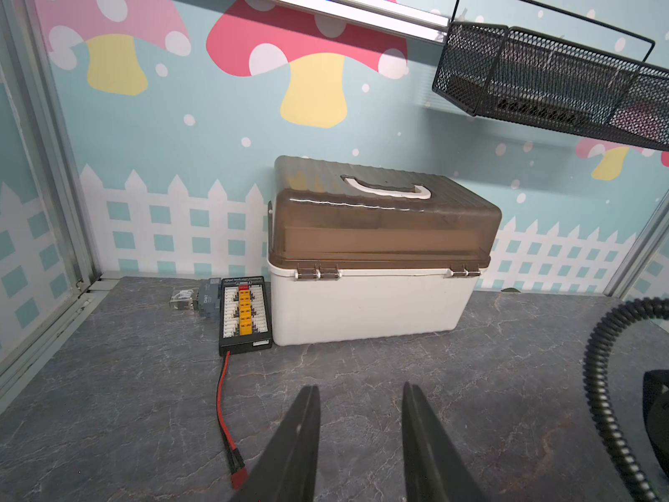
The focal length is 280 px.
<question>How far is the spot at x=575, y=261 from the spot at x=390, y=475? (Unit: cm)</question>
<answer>approx 70.2 cm</answer>
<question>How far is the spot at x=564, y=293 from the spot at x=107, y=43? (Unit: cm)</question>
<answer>approx 104.7 cm</answer>
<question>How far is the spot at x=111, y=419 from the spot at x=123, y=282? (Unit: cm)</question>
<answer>approx 23.4 cm</answer>
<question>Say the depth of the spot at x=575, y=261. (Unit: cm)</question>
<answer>I'd say 66.5 cm.</answer>
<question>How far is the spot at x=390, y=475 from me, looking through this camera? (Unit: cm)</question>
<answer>28.8 cm.</answer>
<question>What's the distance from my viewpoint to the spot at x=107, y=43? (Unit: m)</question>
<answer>0.389 m, roughly.</answer>
